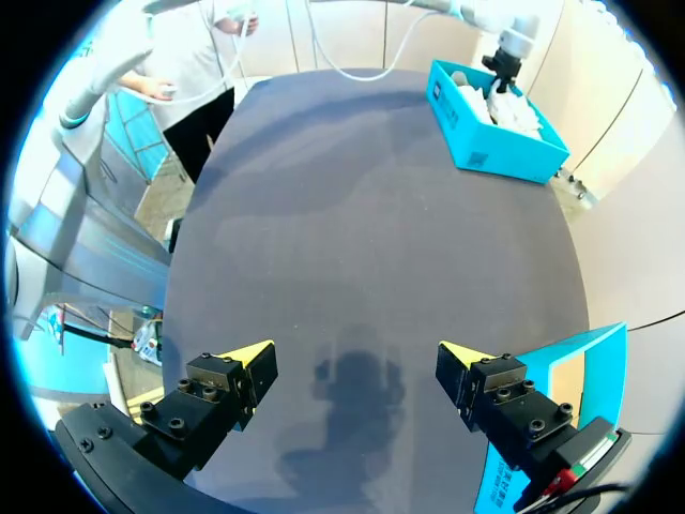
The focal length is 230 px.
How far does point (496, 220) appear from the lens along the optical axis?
0.40m

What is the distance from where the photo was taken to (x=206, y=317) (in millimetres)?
341

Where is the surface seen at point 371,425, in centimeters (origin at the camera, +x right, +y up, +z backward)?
(2.3, -25.2, -28.5)

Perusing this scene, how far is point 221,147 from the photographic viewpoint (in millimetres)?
493

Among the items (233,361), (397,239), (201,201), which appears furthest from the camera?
(201,201)

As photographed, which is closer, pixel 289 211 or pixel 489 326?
pixel 489 326

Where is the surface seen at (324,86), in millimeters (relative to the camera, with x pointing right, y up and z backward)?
(-110, 599, -584)

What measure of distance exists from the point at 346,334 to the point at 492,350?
10.03 inches

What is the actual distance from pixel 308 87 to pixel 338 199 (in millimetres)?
528

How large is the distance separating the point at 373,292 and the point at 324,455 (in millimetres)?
291

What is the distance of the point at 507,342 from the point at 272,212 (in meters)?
0.50

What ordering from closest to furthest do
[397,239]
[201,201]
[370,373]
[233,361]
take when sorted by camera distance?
[233,361] → [370,373] → [397,239] → [201,201]

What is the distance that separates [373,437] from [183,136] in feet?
3.55

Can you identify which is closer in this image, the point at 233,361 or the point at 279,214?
the point at 233,361

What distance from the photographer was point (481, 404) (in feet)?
0.20

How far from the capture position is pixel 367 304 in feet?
1.15

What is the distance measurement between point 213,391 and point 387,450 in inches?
13.50

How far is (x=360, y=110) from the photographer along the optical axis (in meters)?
0.52

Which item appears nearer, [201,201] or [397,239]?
[397,239]

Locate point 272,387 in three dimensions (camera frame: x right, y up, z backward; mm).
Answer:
(-135, -197, -303)

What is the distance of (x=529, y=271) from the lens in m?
0.36

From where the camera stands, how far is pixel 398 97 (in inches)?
21.63

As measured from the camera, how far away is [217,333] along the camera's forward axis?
33.2 cm
